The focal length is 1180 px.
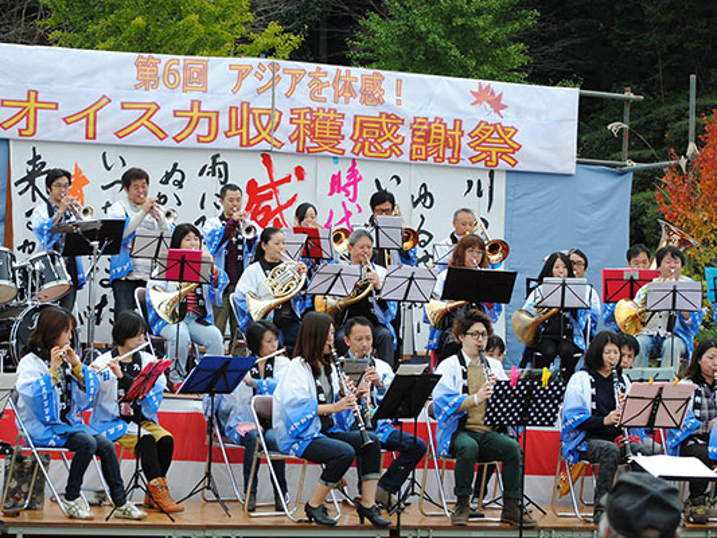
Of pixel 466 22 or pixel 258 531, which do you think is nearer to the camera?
pixel 258 531

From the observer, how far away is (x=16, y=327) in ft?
34.1

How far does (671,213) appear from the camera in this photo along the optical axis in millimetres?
17373

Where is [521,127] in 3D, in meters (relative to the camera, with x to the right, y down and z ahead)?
(2.00, -1.75, 14.51)

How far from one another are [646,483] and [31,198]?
10.2 m

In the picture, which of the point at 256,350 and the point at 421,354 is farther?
the point at 421,354

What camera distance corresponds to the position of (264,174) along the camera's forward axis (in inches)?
531

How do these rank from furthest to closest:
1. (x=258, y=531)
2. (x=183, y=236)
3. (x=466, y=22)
(x=466, y=22)
(x=183, y=236)
(x=258, y=531)

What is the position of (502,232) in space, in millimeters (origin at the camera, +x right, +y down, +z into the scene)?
(1773, -456, 14521)

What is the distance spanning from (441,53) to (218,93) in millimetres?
9492

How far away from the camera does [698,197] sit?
17421mm

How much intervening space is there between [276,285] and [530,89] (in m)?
5.21

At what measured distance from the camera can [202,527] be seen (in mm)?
8747

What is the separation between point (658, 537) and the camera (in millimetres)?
3598

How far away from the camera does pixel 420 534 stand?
9.24 m

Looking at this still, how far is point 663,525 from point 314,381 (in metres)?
5.75

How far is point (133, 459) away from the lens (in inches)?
396

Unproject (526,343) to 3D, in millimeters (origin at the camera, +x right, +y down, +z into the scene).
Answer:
(1663, 739, 11661)

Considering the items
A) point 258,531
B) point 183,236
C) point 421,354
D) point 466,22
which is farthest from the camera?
point 466,22

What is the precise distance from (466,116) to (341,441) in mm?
6231

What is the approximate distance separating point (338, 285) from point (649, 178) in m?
16.9

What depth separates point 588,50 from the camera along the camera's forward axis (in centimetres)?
2820

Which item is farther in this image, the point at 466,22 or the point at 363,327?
the point at 466,22
